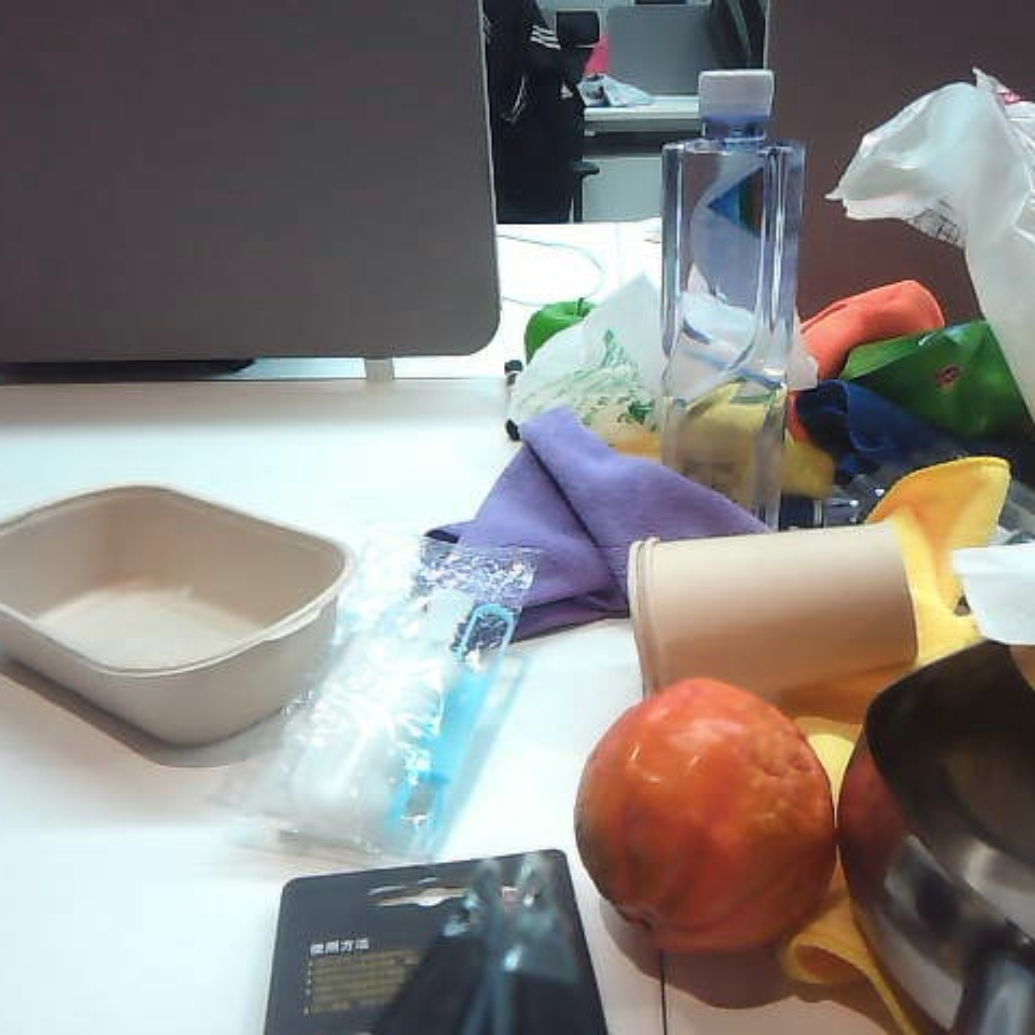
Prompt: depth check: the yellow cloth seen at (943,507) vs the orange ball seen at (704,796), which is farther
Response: yellow cloth

